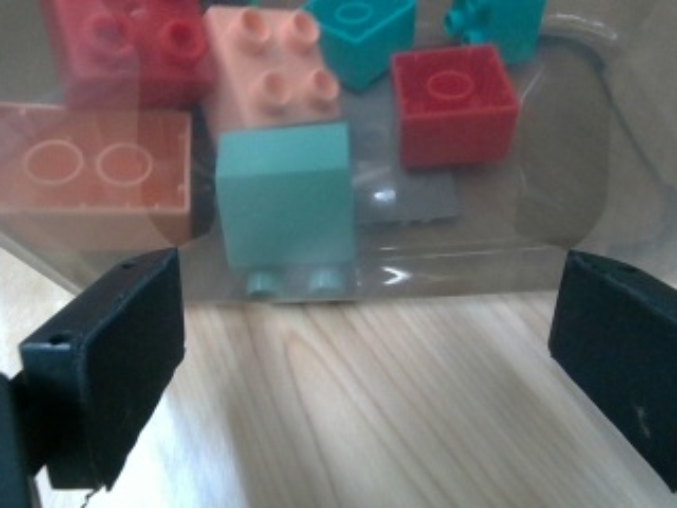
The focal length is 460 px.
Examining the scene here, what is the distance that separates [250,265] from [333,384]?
0.036 m

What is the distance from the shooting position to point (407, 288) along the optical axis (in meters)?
0.123

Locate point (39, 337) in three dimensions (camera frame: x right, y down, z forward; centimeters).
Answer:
(-4.0, 1.1, 6.0)

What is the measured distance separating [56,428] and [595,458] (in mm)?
103

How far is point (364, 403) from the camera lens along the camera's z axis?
11.0 centimetres

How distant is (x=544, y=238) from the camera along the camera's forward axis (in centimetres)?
11.6

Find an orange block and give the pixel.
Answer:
(77,172)

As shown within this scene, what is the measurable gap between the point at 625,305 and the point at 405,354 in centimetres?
5.3

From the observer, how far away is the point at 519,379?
110 mm

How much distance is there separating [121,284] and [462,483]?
0.259ft

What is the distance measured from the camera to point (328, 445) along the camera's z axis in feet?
0.343

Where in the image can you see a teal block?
[284, 195]

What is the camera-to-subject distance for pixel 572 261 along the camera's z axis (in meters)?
0.085

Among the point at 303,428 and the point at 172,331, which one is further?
the point at 303,428

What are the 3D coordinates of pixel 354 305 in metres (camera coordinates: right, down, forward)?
(0.004, 0.014, 0.125)

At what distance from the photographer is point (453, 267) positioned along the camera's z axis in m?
0.116

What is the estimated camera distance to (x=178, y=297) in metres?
0.086

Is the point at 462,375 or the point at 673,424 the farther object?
the point at 462,375

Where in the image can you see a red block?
(453, 109)

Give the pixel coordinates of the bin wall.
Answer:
(616,159)

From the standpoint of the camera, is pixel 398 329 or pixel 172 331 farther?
pixel 398 329
